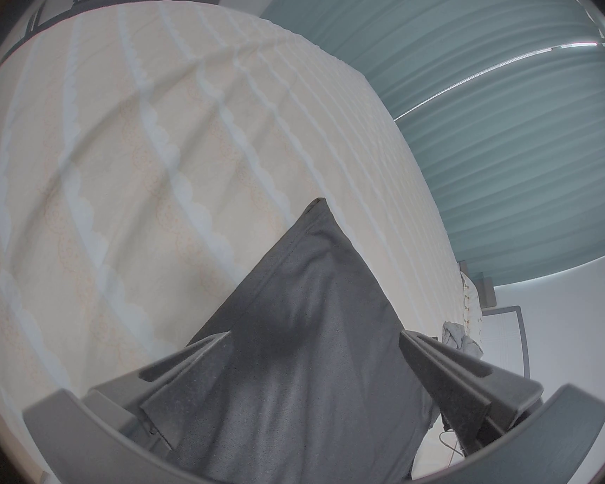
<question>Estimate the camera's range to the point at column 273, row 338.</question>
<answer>roughly 132 millimeters</answer>
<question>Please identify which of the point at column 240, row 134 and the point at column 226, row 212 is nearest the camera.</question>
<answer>the point at column 226, row 212</answer>
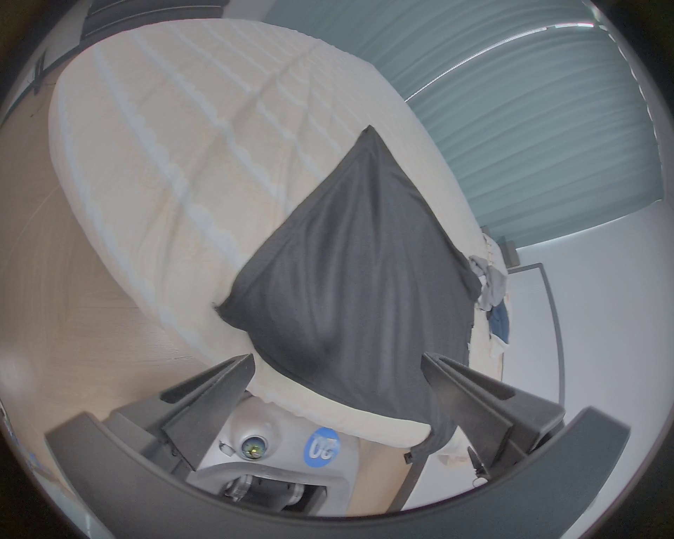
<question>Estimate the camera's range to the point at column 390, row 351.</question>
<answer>roughly 214 millimeters</answer>
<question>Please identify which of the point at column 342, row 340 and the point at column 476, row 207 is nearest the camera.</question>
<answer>the point at column 342, row 340</answer>
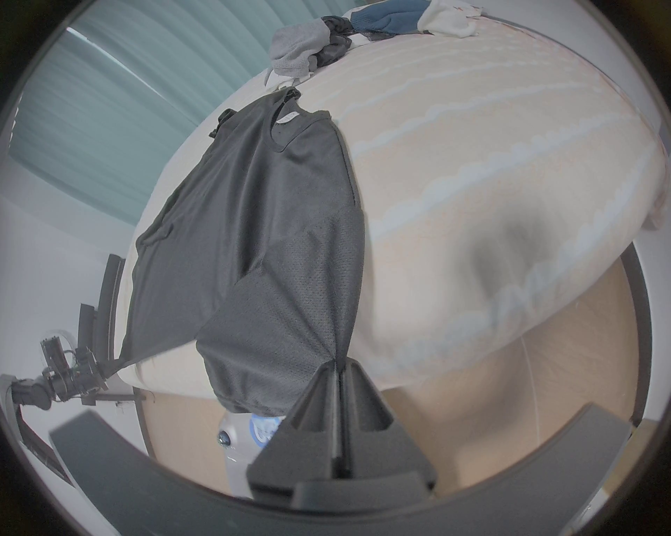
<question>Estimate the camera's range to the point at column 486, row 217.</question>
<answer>roughly 85 millimeters</answer>
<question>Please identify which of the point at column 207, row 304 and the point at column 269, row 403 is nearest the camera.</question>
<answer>the point at column 269, row 403</answer>
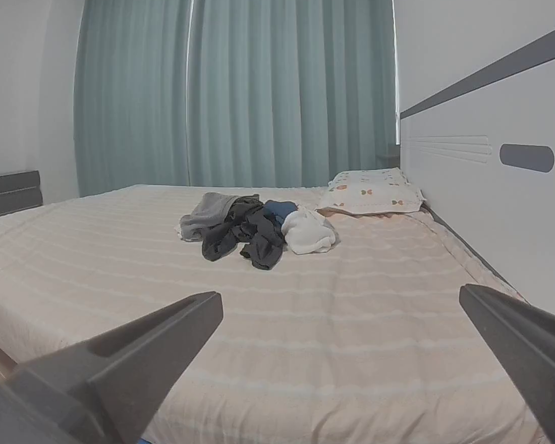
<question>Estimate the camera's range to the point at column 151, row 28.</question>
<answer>roughly 1959 millimeters</answer>
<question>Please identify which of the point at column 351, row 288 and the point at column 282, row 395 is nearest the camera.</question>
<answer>the point at column 282, row 395</answer>
